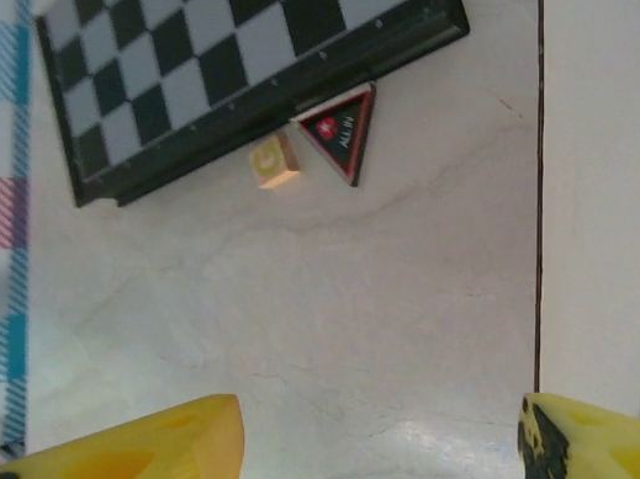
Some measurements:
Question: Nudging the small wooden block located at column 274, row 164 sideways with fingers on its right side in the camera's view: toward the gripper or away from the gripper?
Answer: away from the gripper

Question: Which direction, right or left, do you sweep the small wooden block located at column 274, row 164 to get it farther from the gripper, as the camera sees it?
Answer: left

